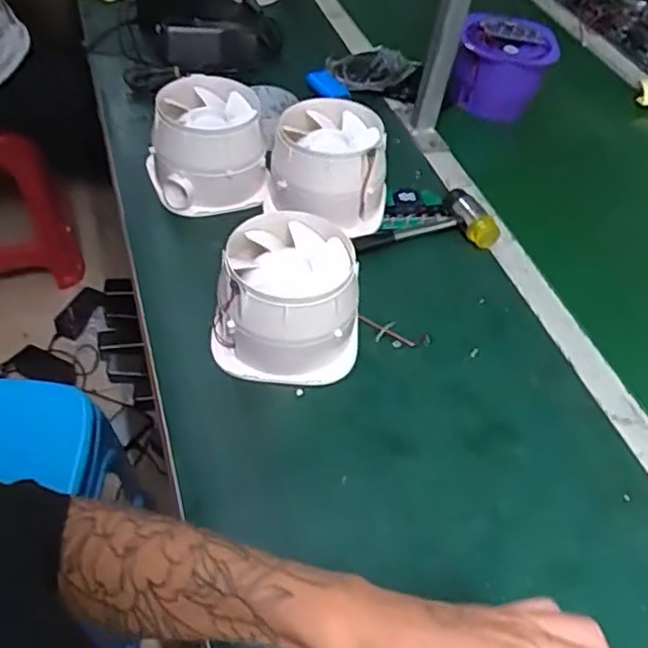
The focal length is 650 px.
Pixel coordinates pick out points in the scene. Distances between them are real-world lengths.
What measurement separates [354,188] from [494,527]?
13.92 inches

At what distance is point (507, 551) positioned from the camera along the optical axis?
516 mm

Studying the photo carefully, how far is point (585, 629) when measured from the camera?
0.315 metres

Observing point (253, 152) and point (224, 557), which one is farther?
point (253, 152)

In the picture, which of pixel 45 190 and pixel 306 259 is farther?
pixel 45 190

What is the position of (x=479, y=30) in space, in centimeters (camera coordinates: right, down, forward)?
(20.4, -38.4, 85.8)

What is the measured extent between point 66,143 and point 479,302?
2.969 feet

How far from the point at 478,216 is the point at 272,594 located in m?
0.512

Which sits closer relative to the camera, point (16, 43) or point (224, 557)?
point (224, 557)

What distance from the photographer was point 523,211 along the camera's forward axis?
1.155m

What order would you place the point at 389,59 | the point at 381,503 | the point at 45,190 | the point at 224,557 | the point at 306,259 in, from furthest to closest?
the point at 45,190 → the point at 389,59 → the point at 306,259 → the point at 381,503 → the point at 224,557

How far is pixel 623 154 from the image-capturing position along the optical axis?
104.5 centimetres

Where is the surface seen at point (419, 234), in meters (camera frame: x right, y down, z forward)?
(0.105, -0.099, 0.722)

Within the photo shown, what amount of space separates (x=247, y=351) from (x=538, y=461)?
0.276 metres

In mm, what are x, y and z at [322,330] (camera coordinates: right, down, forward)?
(-1, 6, 558)

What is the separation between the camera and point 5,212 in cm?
145.0

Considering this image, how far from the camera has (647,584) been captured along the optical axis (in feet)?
1.648

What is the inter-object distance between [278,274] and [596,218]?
76.9 cm

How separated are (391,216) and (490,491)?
32.5 cm

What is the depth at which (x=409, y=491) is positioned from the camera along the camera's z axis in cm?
54.2

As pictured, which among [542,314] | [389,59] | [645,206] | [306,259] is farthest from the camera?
[645,206]

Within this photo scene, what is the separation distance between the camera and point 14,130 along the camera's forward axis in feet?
4.085

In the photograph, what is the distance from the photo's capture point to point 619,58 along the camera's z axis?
102.9 cm
